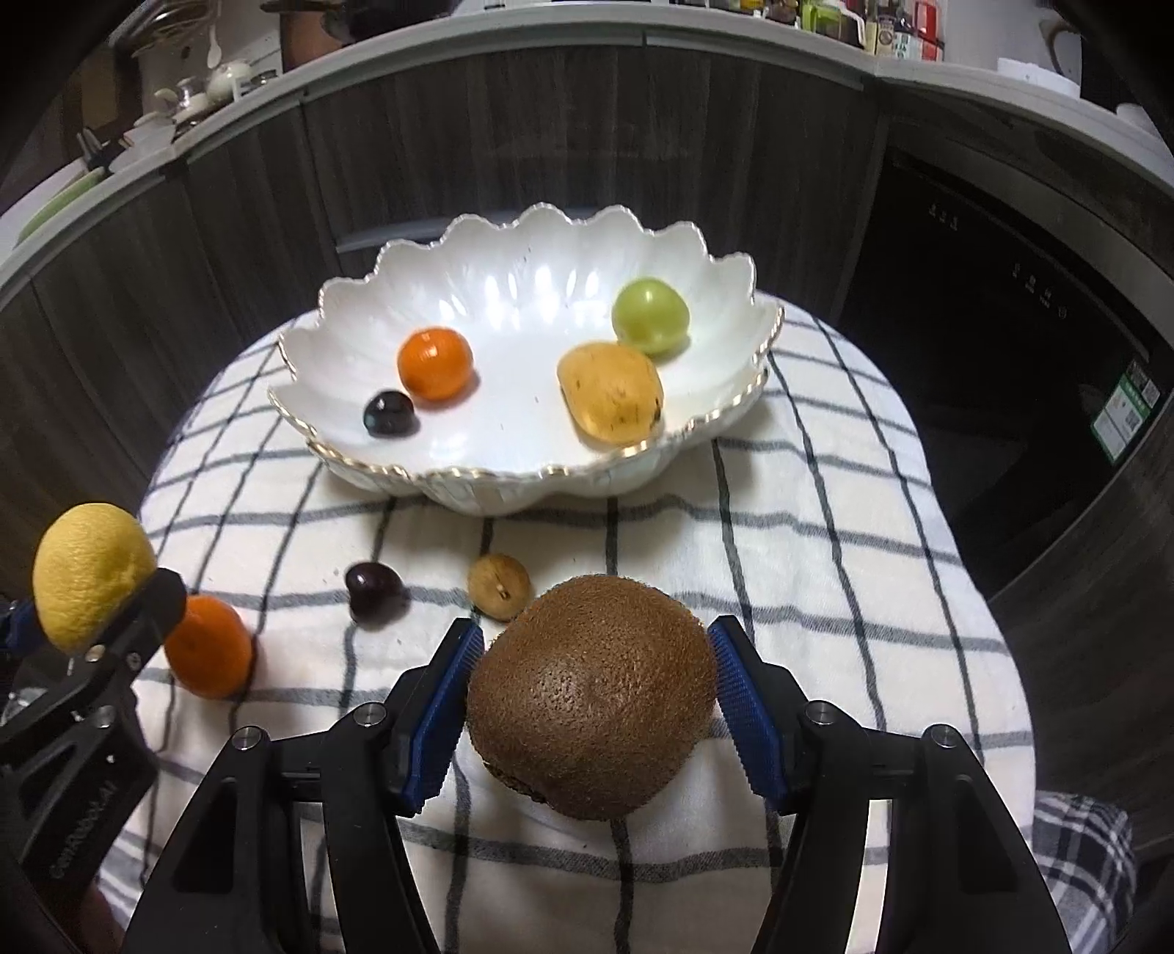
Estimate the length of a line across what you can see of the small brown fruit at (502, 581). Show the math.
Real size ≈ 2.5 cm
Edge pixels: (475, 608), (520, 564)
Size in the image = √((520 - 475)² + (608 - 564)²) = 63 px
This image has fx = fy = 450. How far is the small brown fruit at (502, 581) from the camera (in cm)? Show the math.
Distance from the camera = focal length × real size / size in the image = 450 × 2.5 / 63 = 17.9 cm
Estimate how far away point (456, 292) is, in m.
0.310
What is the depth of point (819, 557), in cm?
19.7
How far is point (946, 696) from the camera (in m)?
0.149
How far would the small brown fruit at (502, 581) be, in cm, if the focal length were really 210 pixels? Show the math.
Distance from the camera = focal length × real size / size in the image = 210 × 2.5 / 63 = 8.3 cm
